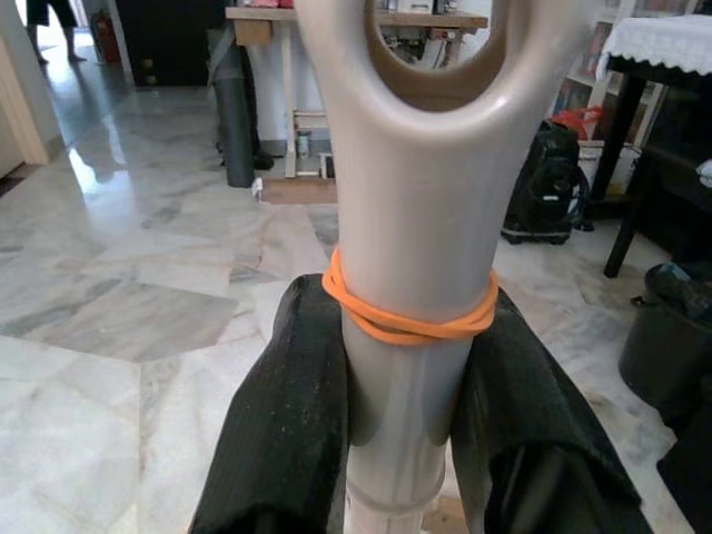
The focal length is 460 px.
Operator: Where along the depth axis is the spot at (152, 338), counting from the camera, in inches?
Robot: ~48.4 inches
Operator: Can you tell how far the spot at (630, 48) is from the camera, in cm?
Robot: ~146.4 centimeters
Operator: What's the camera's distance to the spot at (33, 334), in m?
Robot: ~1.229 meters
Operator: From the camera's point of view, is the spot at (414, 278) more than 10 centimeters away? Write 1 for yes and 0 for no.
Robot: 0
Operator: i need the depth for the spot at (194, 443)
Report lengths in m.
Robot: ~0.974 meters
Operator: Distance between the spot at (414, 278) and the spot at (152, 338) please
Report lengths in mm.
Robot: ~1317 millimeters
